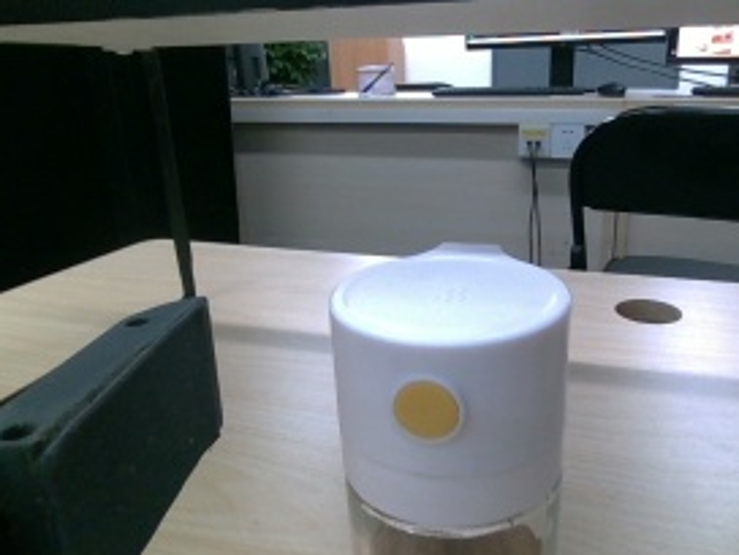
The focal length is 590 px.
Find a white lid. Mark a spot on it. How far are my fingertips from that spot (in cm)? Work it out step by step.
Where the fingertips would meet: at (487, 315), depth ≈ 11.2 cm
White lid: at (452, 417), depth ≈ 12.5 cm
Ahead = object depth - fingertip depth = 12.5 - 11.2 = 1.3 cm
Right of the fingertips ≈ -0.6 cm
Down from the fingertips ≈ 2.2 cm
Distance = sqrt(ahead^2 + right^2 + down^2) = sqrt(1.3^2 + (-0.6)^2 + 2.2^2) = 2.6 cm
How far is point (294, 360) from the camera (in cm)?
39.6
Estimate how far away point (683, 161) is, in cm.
84.6
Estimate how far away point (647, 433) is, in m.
0.31
